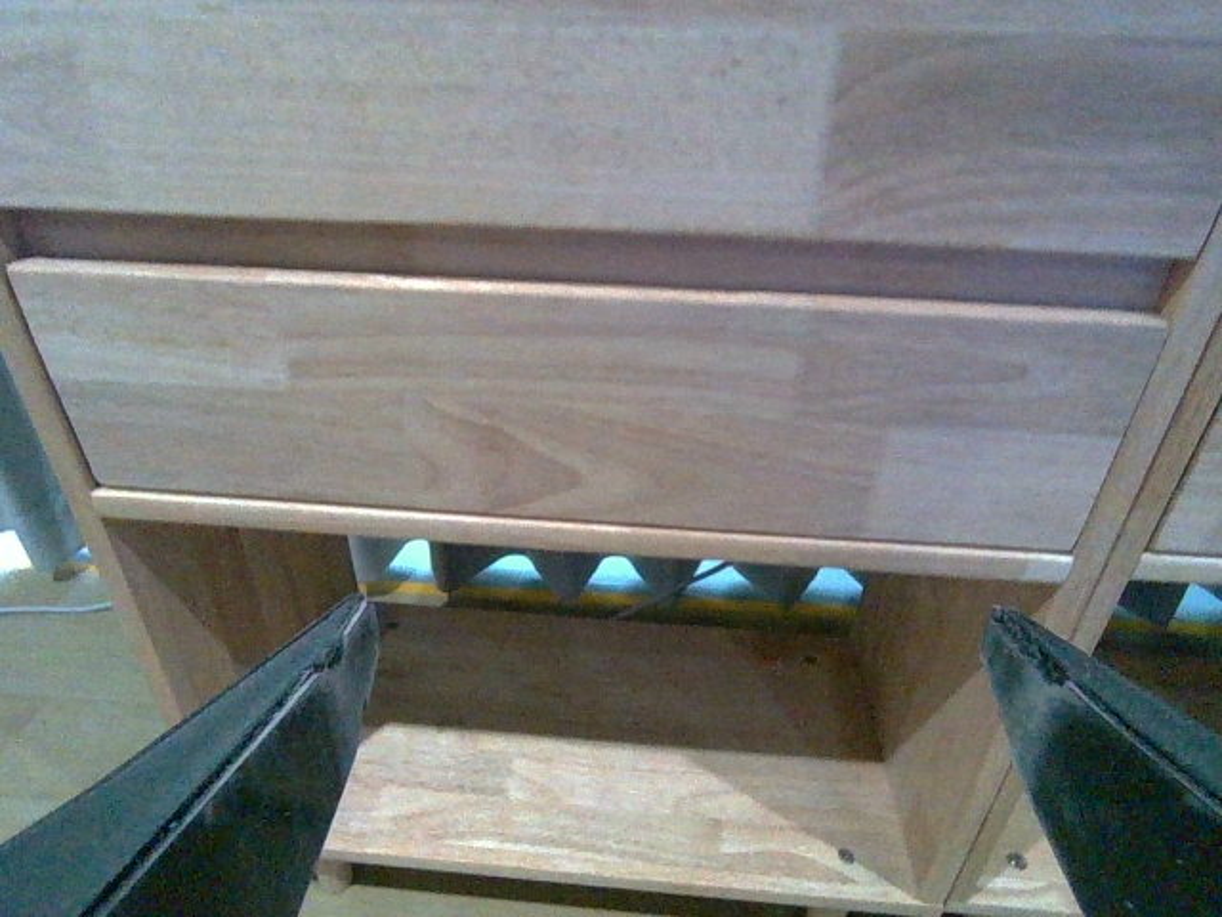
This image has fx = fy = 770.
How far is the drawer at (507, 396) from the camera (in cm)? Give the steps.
Physical size ~ 54.1 cm
Opposite edges: (50, 370), (1119, 433)
Size in pixels = sqrt((1119 - 50)**2 + (433 - 370)**2) = 1071 px
Depth = focal length * physical size / size in pixels = 770 * 54.1 / 1071 = 38.9 cm
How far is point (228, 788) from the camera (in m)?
0.069
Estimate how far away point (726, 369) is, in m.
0.363
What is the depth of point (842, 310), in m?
0.340
